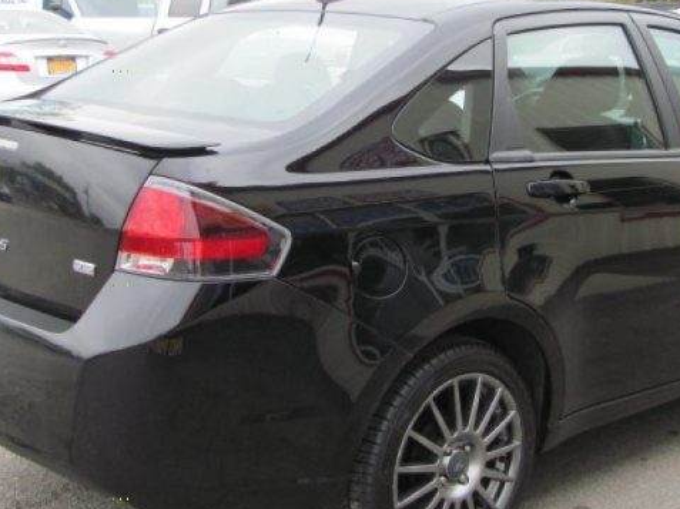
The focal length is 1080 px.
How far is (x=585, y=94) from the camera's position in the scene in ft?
12.3

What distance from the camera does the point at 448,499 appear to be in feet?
10.7

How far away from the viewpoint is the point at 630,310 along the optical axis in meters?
3.70

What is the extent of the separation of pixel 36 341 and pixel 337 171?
3.00ft

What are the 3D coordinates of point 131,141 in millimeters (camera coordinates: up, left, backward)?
(300, 552, -2893)

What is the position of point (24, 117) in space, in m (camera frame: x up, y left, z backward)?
(0.41, 0.93, -3.23)

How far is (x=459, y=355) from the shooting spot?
3.17 m

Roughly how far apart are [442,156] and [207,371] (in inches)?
39.6

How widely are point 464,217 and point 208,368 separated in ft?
2.98

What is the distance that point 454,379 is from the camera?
3181 millimetres

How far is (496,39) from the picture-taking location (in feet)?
11.6

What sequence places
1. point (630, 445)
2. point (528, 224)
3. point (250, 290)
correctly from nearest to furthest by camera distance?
point (250, 290)
point (528, 224)
point (630, 445)

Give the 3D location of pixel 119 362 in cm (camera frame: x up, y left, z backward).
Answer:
(-27, 55, -273)

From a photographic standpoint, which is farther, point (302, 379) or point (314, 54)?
point (314, 54)

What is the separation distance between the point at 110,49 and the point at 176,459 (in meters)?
9.12

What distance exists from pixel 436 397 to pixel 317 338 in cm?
54

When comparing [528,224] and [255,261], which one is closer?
[255,261]

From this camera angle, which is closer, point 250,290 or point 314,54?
point 250,290

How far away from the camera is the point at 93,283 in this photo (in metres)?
2.88

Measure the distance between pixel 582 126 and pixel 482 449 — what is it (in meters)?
1.18

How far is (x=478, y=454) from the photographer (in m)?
3.32

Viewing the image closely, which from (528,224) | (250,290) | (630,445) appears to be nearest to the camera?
(250,290)

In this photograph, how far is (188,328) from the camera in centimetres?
270
